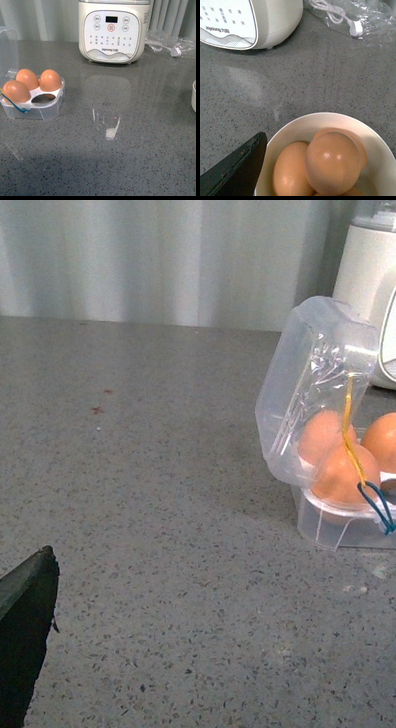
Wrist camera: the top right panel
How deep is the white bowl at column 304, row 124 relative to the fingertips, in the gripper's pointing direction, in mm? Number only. 54
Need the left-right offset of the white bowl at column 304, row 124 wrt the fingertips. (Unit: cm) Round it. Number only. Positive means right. -2
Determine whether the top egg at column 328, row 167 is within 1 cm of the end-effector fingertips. no
